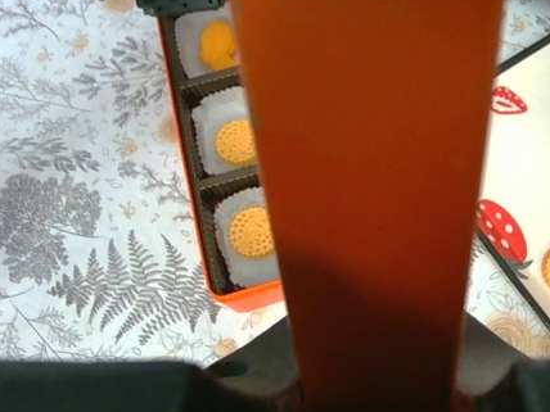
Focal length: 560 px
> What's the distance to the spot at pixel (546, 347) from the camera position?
0.43 m
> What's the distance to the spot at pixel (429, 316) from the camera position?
0.07 m
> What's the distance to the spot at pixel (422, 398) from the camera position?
0.07 m
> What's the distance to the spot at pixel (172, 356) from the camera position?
0.50 m
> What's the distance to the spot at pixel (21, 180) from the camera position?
0.59 m
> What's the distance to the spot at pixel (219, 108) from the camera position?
0.57 m
